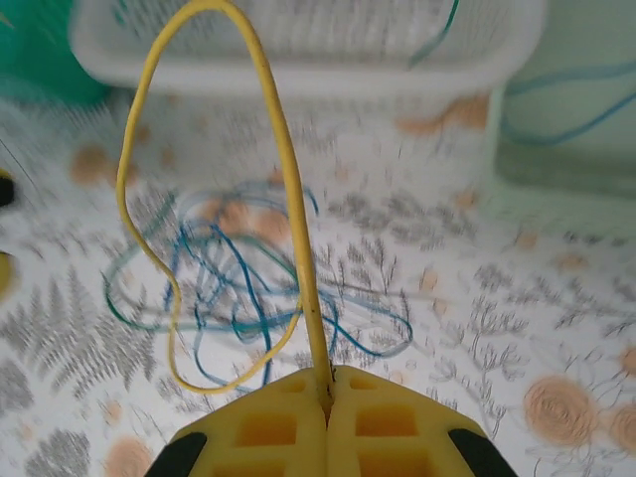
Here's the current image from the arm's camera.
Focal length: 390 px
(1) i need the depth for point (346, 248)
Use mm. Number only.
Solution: 278
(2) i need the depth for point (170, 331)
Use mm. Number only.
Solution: 293
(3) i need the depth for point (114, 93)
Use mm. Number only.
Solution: 355
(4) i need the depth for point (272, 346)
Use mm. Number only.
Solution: 274
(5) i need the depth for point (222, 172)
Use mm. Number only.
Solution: 313
